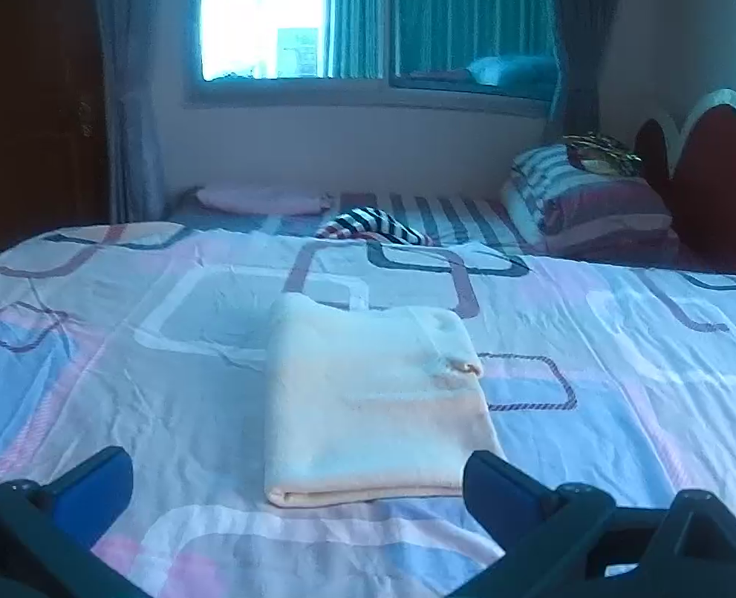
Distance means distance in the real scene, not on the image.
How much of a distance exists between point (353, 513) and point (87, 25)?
242.6cm

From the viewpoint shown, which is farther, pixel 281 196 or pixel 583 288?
pixel 281 196

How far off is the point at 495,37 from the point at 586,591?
253.6 centimetres

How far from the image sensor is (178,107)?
2.205 m

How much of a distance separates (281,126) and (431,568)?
215.9cm

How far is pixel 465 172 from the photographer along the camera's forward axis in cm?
231.3

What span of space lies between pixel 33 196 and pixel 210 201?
40.81 inches

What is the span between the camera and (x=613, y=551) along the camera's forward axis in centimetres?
8.8

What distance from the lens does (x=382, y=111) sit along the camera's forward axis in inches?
87.65

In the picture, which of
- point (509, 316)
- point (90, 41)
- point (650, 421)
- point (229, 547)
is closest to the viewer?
point (229, 547)

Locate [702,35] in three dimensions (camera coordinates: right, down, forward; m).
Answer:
(1.327, -1.021, 1.686)

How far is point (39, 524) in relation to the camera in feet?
0.245

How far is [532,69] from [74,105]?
2120 mm

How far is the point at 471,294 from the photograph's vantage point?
738 mm

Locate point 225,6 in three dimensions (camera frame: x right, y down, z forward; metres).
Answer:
(-0.604, -1.333, 2.192)

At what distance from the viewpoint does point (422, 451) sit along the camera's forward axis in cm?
40.6

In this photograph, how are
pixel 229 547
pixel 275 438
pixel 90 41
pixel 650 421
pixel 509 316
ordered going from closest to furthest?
pixel 229 547
pixel 275 438
pixel 650 421
pixel 509 316
pixel 90 41

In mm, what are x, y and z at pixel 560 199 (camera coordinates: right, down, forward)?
(639, -330, 1736)

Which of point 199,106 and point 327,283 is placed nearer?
point 327,283

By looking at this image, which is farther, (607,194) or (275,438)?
(607,194)

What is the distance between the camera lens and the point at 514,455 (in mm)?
439

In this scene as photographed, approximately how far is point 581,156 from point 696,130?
1.551 ft

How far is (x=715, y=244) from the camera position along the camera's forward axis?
5.328 ft
